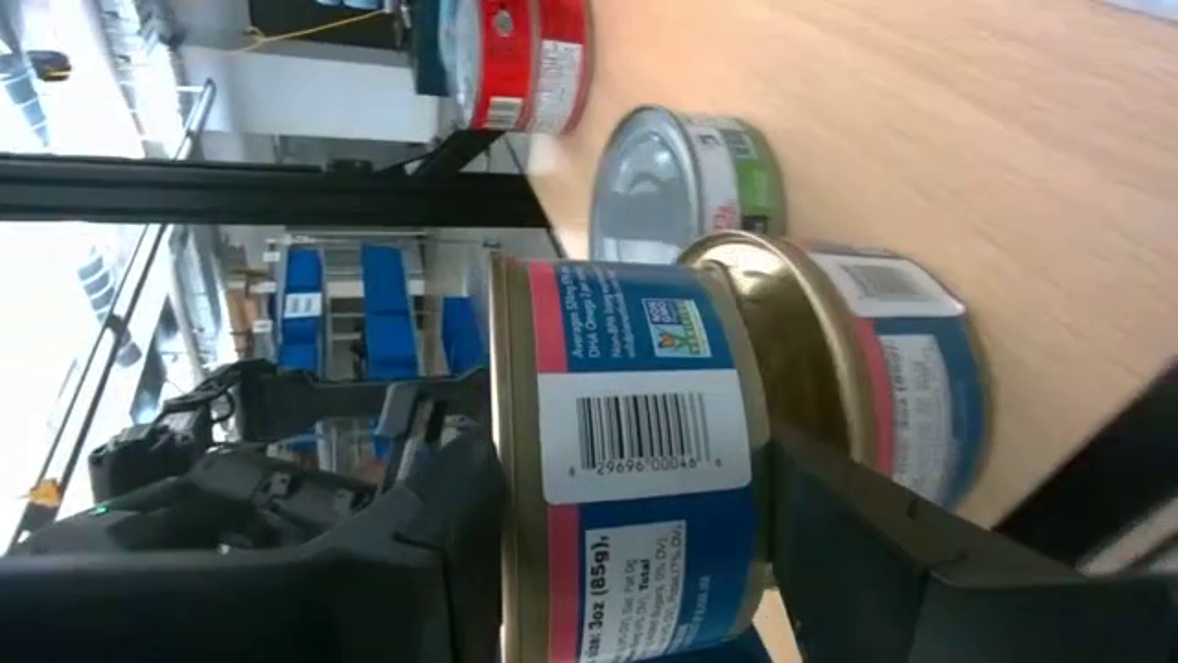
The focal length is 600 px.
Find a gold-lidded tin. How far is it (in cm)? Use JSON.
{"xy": [623, 365], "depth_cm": 9.2}
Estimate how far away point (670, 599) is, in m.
0.09
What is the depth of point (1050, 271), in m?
0.11
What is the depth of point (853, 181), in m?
0.16
